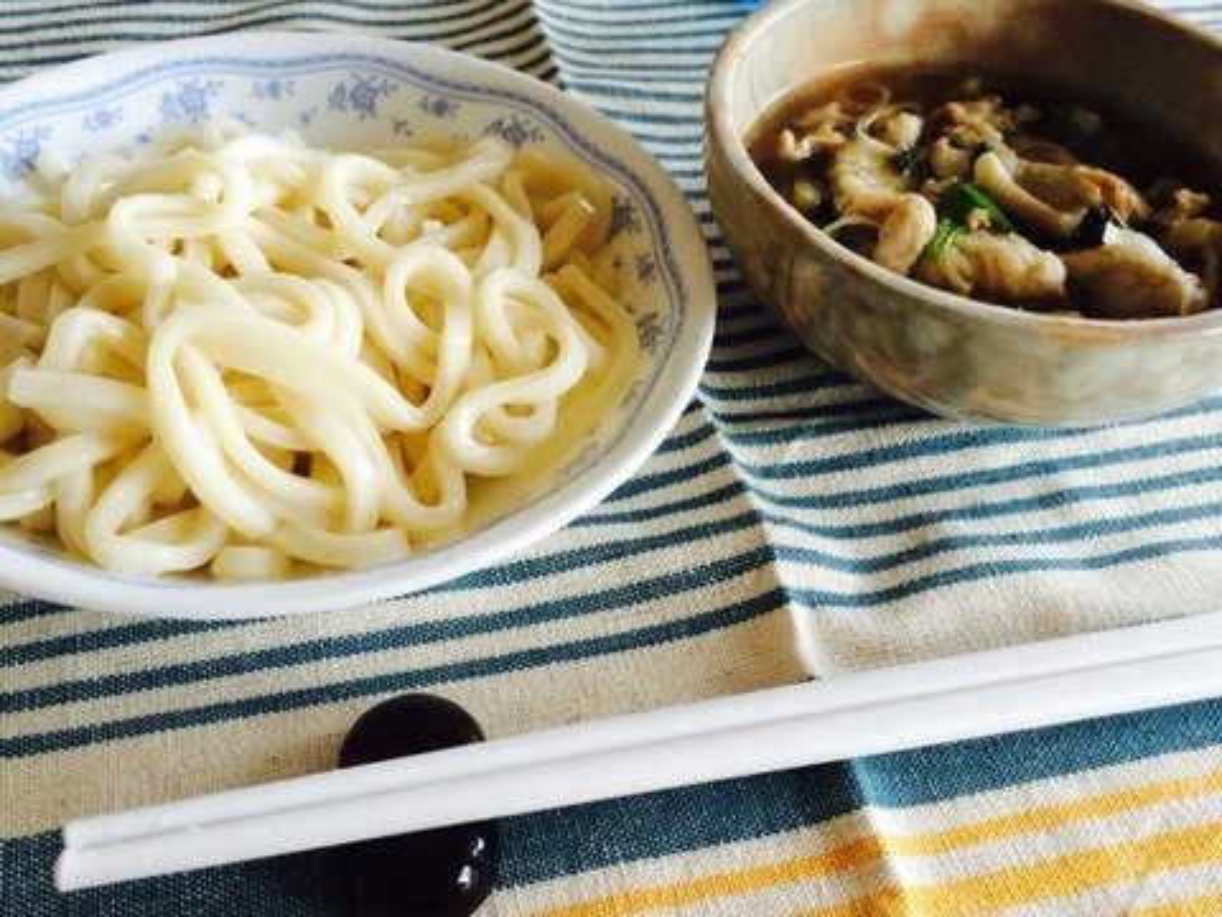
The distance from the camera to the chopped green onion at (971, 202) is 43.1 centimetres.
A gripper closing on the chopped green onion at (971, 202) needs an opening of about 0.9 centimetres.
